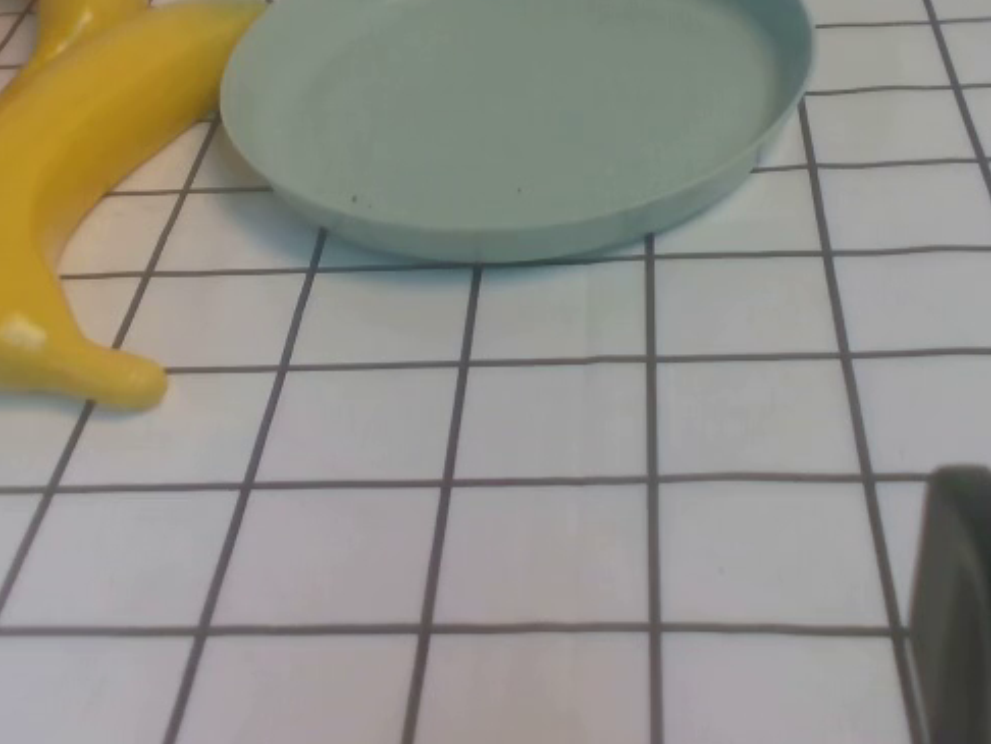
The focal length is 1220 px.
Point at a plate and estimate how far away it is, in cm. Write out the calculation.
Pixel: (531, 86)
Edge pixels: (223, 105), (807, 72)
Span in the image = √((807 − 223)² + (105 − 72)²) = 585 px
Actual span ≈ 18.0 cm
Distance = focal length × actual span / span in the image = 1220 × 18.0 / 585 = 37.5 cm
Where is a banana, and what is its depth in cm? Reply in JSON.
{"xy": [17, 178], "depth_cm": 33.3}
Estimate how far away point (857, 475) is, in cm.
28.3
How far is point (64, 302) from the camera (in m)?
0.316
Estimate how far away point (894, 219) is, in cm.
34.9
